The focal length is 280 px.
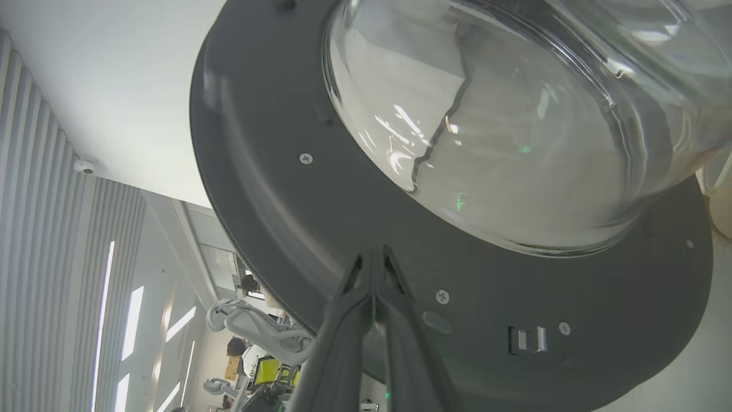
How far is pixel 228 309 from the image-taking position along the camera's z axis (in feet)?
4.190
